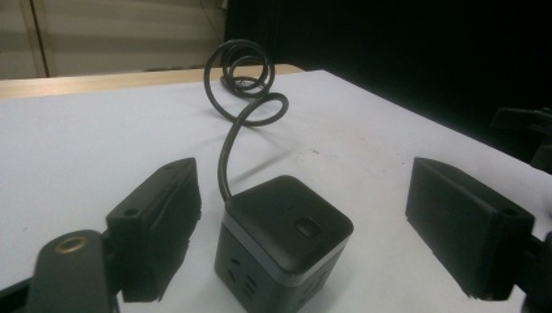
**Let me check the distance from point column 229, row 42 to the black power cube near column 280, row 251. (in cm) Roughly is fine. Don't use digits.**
twenty-eight centimetres

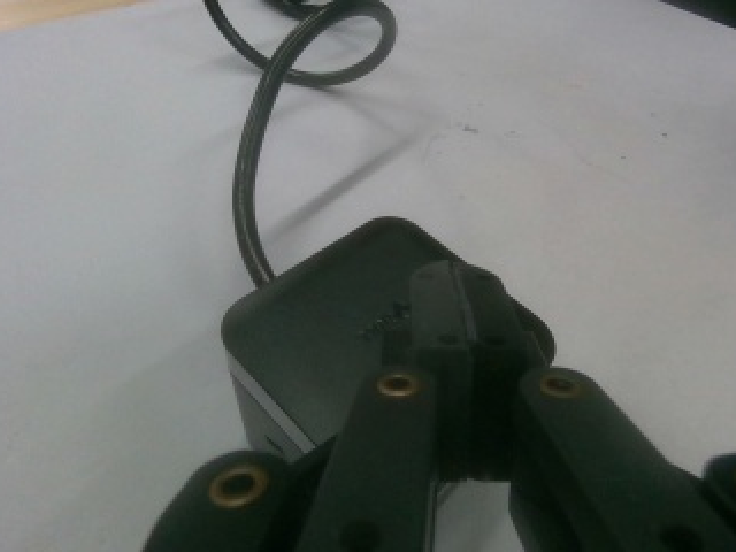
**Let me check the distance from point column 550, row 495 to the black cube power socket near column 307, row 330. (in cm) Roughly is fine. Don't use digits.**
six centimetres

